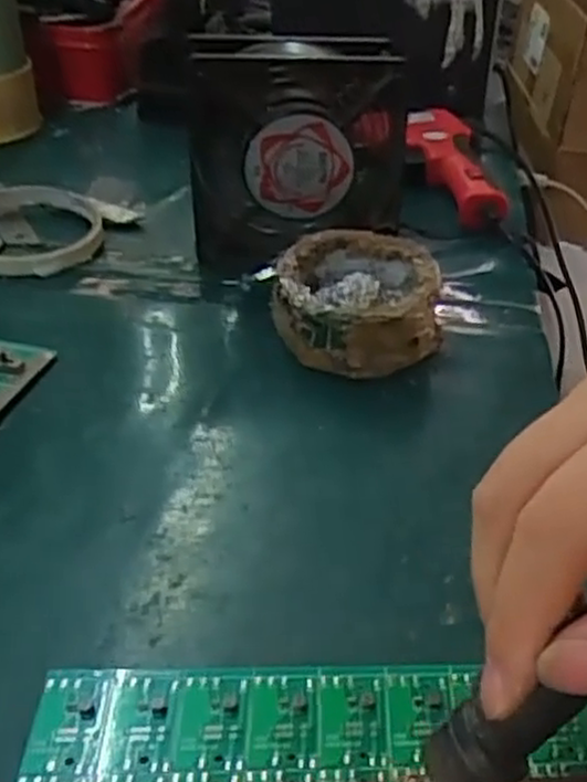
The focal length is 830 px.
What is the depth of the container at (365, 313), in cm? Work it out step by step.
Edges: (270, 303), (437, 303)
Physical size ≈ 8.8 cm
Apparent size = 437 − 270 = 167 px
Distance = focal length × physical size / apparent size = 830 × 8.8 / 167 = 43.7 cm
